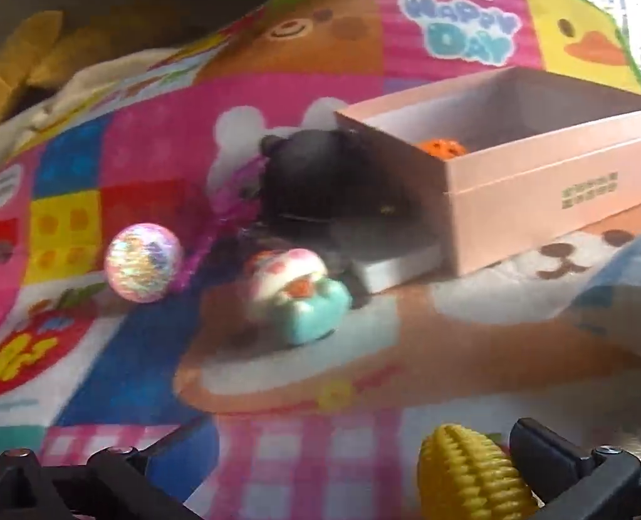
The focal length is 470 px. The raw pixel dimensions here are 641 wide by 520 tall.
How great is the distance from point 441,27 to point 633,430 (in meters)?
0.447

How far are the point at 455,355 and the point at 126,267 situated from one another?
0.224m

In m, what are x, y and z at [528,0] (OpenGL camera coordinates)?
(0.248, 0.334, -0.480)

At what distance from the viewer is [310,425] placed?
0.185 metres

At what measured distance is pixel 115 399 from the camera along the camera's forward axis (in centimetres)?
22.9

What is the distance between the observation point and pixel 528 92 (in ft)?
1.307

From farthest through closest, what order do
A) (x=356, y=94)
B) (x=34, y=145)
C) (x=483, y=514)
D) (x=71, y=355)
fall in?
(x=34, y=145) > (x=356, y=94) > (x=71, y=355) > (x=483, y=514)

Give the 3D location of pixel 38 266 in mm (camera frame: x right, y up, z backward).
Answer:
(-299, 0, -432)

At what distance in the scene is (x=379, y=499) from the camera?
0.477 feet

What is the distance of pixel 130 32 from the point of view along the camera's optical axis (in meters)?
0.885

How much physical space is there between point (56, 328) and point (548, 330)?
1.118ft

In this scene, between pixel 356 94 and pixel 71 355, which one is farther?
pixel 356 94

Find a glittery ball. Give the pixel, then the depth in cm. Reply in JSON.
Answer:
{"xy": [143, 262], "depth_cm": 31.1}

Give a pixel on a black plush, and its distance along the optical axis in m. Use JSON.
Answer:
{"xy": [308, 178], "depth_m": 0.302}

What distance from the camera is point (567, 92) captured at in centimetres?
34.8

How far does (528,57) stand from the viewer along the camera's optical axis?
464mm

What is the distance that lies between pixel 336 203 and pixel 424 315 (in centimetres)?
10.6

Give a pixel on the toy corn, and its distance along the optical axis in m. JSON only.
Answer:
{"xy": [471, 487], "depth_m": 0.106}

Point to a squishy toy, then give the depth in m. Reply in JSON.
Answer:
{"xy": [302, 293], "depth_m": 0.222}

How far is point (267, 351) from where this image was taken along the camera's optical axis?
23.5cm

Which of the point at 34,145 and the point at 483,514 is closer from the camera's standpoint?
the point at 483,514
